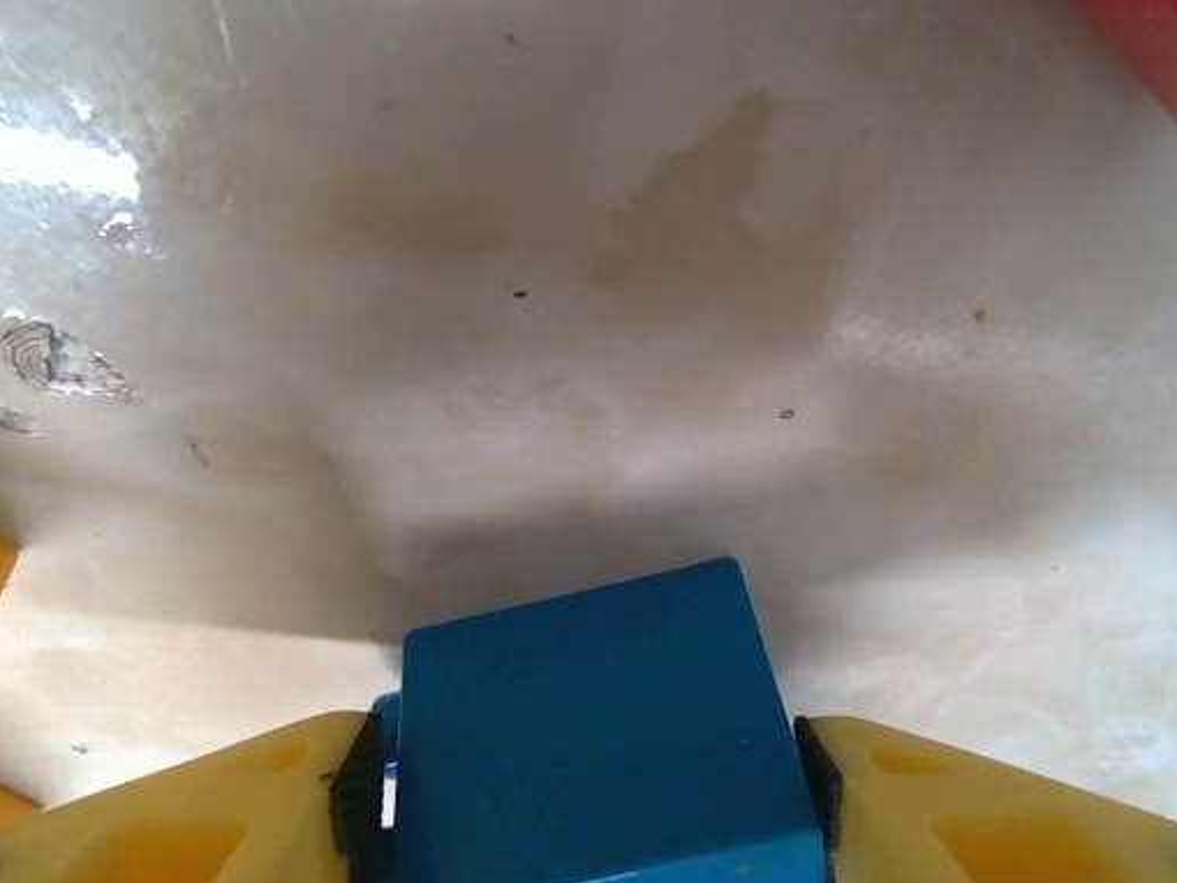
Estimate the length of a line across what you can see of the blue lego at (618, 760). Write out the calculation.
True size ≈ 3.8 cm
Edges: (396, 760), (796, 760)
Size in pixels = 796 - 396 = 400 px
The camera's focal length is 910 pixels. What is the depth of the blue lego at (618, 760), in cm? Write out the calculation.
Depth = focal length × true size / size in pixels = 910 × 3.8 / 400 = 8.6 cm
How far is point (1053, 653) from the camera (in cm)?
12.0
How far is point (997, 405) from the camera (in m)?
0.090
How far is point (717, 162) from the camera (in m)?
0.071
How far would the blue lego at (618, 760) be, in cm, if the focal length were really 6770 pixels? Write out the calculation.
Depth = focal length × true size / size in pixels = 6770 × 3.8 / 400 = 64.3 cm
